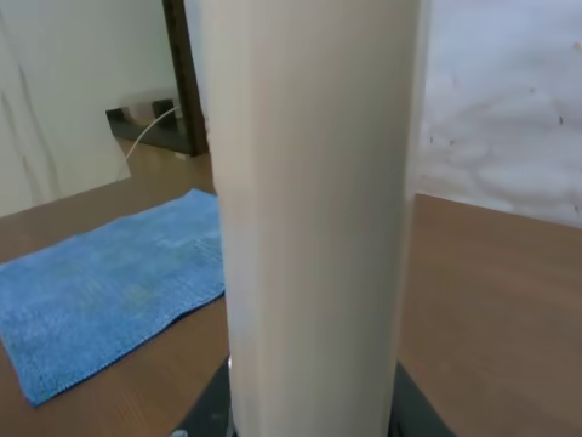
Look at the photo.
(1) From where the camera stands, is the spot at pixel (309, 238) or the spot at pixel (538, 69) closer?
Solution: spot at pixel (309, 238)
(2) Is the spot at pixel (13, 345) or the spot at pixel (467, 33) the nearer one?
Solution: spot at pixel (13, 345)
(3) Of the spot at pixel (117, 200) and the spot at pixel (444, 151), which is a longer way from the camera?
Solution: spot at pixel (117, 200)
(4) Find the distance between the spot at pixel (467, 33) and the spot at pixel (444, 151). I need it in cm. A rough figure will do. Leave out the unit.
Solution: 14
